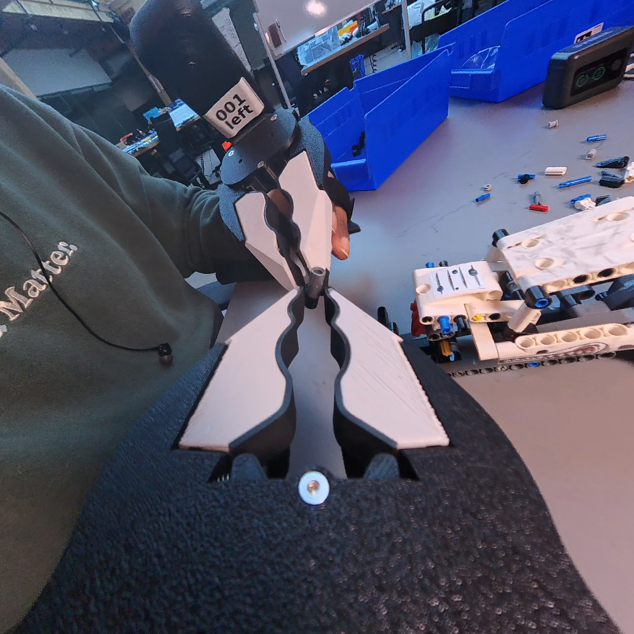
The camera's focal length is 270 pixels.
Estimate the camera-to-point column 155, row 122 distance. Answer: About 2.905 metres.
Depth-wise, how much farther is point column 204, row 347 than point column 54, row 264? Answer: About 0.094 metres.
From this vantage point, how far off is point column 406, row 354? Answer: About 0.091 metres.
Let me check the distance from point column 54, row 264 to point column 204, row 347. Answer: About 0.143 metres.
